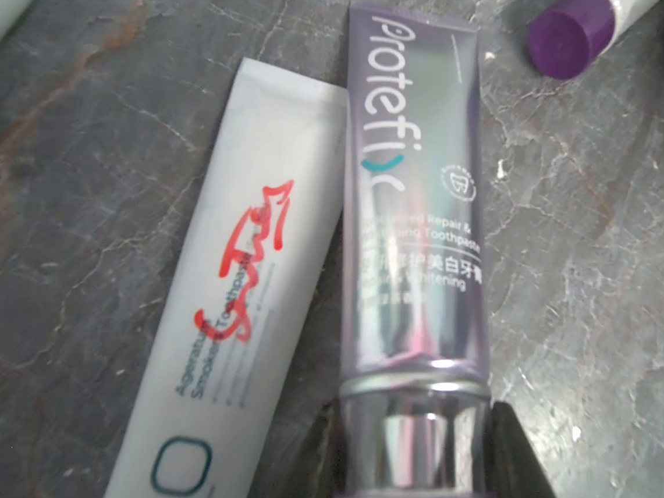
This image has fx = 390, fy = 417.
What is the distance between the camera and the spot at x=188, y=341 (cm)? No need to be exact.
about 12cm

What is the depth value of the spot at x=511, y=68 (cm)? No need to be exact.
about 15cm

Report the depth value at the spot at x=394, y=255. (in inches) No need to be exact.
about 4in

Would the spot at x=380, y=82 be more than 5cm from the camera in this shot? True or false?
true

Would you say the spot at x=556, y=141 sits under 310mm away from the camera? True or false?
true

